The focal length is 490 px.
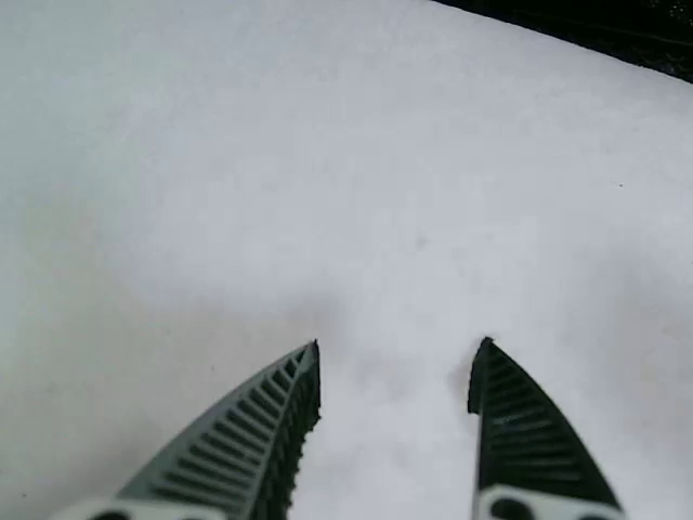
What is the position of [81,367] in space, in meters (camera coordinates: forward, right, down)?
(0.179, -0.096, 0.039)

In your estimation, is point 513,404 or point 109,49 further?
point 109,49

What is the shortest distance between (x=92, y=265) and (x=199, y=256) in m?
0.04

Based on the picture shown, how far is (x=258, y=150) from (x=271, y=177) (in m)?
0.02

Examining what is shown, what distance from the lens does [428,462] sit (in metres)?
0.17

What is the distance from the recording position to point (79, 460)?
16.4cm

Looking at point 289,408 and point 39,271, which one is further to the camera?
point 39,271

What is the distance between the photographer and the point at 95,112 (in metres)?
0.24

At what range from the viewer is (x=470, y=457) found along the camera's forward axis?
0.17m

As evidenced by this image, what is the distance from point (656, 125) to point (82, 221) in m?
0.29

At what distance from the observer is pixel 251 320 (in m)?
0.19

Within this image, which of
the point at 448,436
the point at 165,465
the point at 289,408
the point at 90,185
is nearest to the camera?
the point at 165,465

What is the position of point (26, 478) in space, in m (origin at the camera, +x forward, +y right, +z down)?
(0.160, -0.105, 0.071)

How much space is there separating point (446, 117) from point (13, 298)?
21.2 centimetres

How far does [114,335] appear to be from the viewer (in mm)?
185

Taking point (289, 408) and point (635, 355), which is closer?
point (289, 408)

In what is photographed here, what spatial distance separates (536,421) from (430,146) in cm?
17.5

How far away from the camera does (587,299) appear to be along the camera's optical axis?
211mm

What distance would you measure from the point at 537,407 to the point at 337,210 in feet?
0.46

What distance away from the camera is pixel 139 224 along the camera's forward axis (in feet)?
0.69

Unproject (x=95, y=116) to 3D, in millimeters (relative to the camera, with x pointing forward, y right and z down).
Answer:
(236, -120, -70)

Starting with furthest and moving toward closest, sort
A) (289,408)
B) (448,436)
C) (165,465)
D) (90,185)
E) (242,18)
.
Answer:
(242,18) > (90,185) > (448,436) > (289,408) > (165,465)

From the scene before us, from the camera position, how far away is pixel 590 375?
194mm
